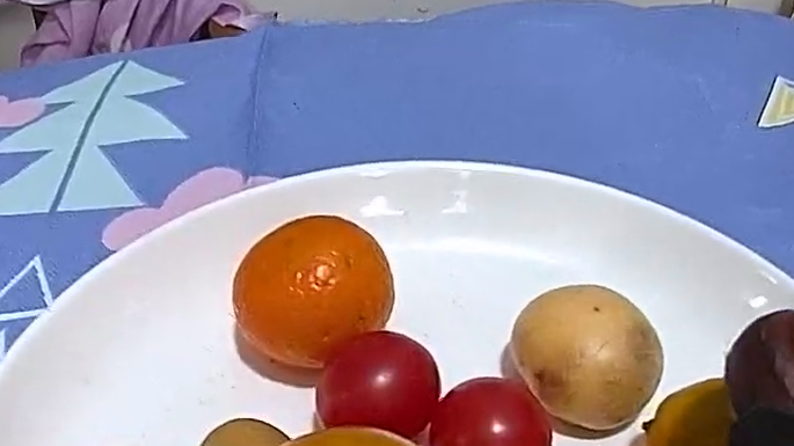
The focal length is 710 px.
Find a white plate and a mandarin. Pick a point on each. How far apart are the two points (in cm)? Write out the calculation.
White plate: pixel (121, 337), depth ~ 20.3 cm
Mandarin: pixel (312, 291), depth ~ 19.2 cm
Offset across the image ~ 5.8 cm
Depth offset = 20.3 - 19.2 = 1.1 cm
Straight-line distance = sqrt(offset across the image**2 + depth offset**2) = sqrt(5.8**2 + 1.1**2) = 5.9 cm
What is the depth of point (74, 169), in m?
0.308
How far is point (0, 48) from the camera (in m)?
1.041
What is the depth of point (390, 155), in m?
0.308
